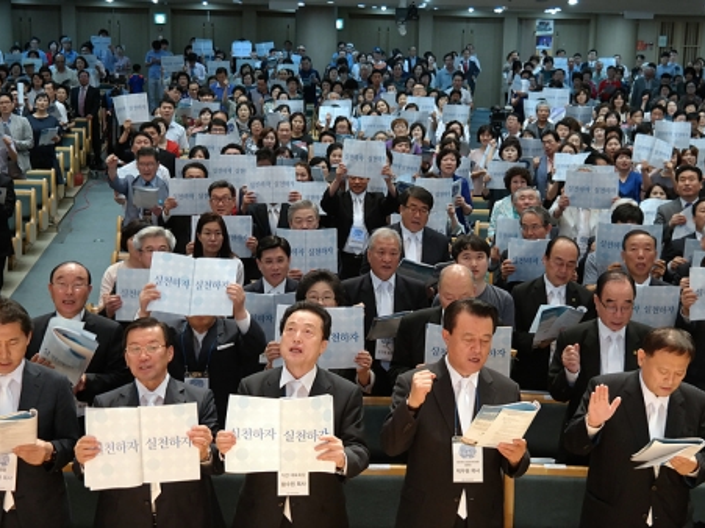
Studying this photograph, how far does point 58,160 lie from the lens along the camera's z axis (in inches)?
508

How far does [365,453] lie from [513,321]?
2.03 meters

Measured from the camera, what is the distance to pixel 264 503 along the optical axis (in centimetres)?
391

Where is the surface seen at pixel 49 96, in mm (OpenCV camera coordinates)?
(-4119, -2283, 14217)

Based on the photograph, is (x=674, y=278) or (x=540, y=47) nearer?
(x=674, y=278)

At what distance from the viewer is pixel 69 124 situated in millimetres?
14542

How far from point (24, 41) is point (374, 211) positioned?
21.1m

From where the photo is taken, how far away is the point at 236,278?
545 cm

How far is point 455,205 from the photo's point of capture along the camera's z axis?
8.83 m

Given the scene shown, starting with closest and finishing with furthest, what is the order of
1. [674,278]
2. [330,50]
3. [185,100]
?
[674,278] → [185,100] → [330,50]

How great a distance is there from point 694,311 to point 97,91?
12451mm

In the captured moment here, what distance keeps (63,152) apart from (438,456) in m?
10.6

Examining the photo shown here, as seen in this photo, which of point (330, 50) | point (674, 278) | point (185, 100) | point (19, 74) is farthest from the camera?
point (330, 50)

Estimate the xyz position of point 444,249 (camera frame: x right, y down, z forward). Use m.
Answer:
(0.61, -0.10, 6.92)

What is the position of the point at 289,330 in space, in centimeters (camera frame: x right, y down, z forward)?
(-24, 25, 398)

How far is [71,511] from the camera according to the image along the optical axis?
14.7 ft

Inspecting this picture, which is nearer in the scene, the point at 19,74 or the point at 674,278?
the point at 674,278

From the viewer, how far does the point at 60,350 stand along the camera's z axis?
453cm

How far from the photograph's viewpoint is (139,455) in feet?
12.2

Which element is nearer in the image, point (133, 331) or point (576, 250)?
point (133, 331)

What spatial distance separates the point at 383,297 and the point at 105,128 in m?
11.5

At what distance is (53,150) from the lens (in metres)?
12.8

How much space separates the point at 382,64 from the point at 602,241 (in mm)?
14047
